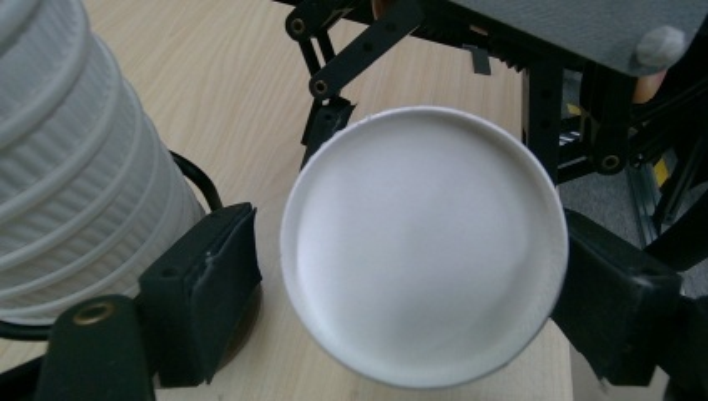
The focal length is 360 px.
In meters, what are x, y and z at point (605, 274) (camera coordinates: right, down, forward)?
(0.046, 0.014, 0.067)

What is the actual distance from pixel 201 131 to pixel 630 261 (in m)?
0.341

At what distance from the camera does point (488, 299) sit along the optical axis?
0.073 meters

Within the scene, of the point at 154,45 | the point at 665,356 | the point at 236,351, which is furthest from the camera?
the point at 154,45

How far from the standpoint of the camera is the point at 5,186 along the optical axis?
75mm

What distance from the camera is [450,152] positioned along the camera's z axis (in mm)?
70

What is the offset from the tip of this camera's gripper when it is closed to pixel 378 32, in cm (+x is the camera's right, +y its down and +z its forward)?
(-0.1, -6.5, 1.1)

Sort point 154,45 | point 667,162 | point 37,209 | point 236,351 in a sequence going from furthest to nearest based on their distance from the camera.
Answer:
point 667,162
point 154,45
point 236,351
point 37,209

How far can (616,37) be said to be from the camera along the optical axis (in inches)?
3.96

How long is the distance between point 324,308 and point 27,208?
0.229 feet

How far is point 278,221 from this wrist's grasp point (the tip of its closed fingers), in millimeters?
196

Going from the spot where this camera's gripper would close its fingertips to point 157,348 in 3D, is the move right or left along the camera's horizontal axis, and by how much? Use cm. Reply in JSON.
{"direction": "left", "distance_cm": 4.6}

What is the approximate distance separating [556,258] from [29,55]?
109 mm

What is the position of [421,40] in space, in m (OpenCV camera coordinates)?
(0.082, -0.196, 0.442)

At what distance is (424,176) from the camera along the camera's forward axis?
0.230ft

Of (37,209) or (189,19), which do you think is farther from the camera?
(189,19)

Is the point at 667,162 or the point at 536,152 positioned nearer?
the point at 536,152

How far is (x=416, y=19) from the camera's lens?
118 millimetres

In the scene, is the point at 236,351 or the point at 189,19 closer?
the point at 236,351

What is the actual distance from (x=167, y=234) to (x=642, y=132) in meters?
1.489

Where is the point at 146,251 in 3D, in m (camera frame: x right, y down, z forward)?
(-0.071, 0.017, 0.123)

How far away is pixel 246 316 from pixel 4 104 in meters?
0.201

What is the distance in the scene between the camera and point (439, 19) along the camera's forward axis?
11.9cm

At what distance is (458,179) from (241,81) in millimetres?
356

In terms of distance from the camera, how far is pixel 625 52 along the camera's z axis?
102 mm

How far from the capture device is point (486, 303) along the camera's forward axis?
0.073 metres

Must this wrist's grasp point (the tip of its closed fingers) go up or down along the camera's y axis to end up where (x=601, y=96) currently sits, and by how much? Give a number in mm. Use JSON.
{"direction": "up", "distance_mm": 41}
